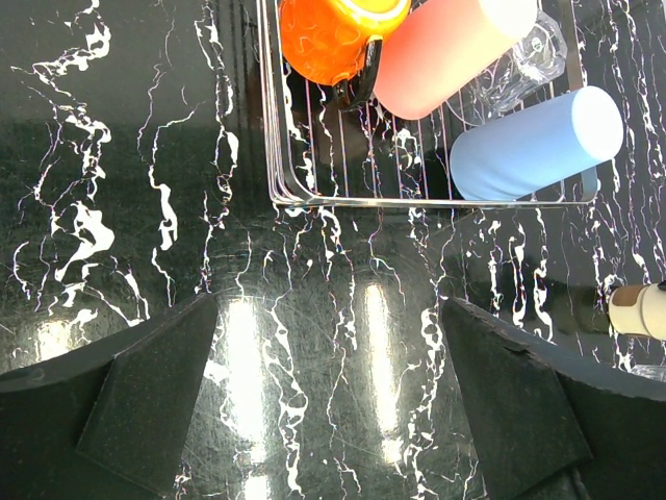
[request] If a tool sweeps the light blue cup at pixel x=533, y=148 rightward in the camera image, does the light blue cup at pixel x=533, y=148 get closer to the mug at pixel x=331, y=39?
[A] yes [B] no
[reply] B
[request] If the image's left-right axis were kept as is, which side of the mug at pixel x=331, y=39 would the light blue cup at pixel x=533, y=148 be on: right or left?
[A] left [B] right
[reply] B
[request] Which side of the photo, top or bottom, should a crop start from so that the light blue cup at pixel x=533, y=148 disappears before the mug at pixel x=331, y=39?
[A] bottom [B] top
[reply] A
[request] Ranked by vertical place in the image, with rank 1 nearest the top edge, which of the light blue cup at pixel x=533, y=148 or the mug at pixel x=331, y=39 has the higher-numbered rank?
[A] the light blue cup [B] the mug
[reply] A
